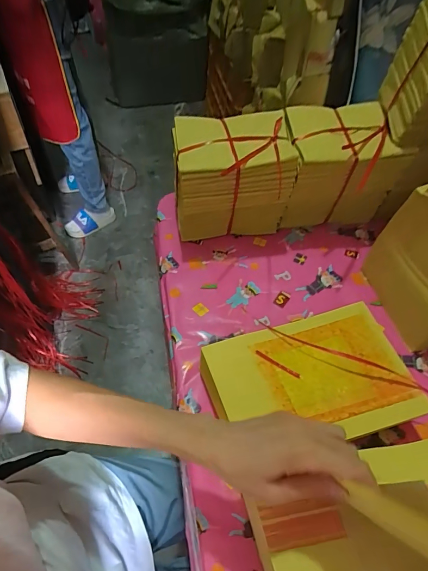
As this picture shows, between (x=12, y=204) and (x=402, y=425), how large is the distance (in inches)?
58.13

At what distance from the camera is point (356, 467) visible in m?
0.256

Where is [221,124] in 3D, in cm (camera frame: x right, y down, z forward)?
(0.3, -20.9, 56.2)

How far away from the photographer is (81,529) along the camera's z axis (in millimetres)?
431

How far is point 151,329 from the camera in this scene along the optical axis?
1332mm

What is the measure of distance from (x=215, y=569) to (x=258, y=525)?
0.081m

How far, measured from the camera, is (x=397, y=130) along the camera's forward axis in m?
0.580

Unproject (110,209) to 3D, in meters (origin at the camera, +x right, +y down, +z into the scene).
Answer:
(-0.465, -0.304, 1.640)

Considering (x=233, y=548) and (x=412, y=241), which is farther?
(x=412, y=241)

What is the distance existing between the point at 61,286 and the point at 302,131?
44.20 inches

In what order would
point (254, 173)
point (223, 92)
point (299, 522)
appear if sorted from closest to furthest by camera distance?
point (299, 522) < point (254, 173) < point (223, 92)

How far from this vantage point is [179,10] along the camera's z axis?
1.804 metres

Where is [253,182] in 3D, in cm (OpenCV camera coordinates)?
(4.9, -13.2, 55.7)

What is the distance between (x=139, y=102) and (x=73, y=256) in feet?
3.807

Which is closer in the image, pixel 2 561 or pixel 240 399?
pixel 2 561

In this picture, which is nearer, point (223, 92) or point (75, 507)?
point (75, 507)

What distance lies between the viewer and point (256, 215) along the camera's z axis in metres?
0.612

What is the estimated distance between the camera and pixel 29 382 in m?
0.321

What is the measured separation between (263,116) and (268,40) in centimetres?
97.9

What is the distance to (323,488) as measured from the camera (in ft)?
0.896

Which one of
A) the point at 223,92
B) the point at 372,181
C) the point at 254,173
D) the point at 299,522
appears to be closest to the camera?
the point at 299,522

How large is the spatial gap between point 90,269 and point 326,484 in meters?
1.416

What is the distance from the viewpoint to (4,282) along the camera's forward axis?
0.996 m
